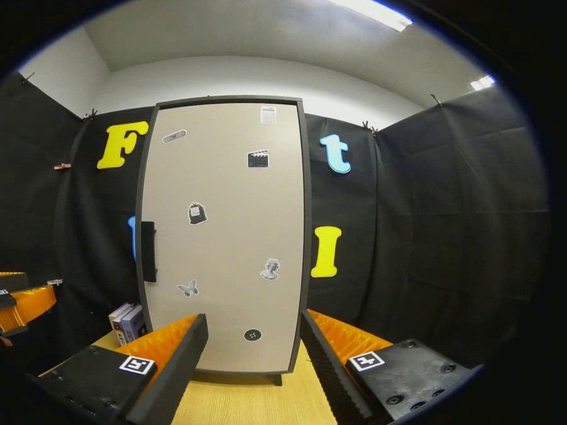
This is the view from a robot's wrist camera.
Question: need distance point (361, 132) to the shut cabinet door at (221, 237)
Round it.
Answer: 1.33 meters

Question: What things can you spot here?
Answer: I can see a beige door-like panel with stickers and a black handle, yellow and blue letters, black curtains, some box- or book-like items, a wooden surface, ceiling lights and an orange-and-black gripper.

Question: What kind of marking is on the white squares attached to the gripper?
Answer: Black-and-white square fiducial-style patterns

Question: Depth estimate for point (109, 233), please. Round it.
Answer: Close to 0.63 meters.

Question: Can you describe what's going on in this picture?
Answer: A wide, fisheye view shows a robot gripper with black and orange jaws facing a beige panel with a dark frame, standing on a light wooden surface. The panel is dotted with small grey stickers and has a black handle on its left side. Black cloth hangs behind it, decorated with colourful yellow and blue letters.

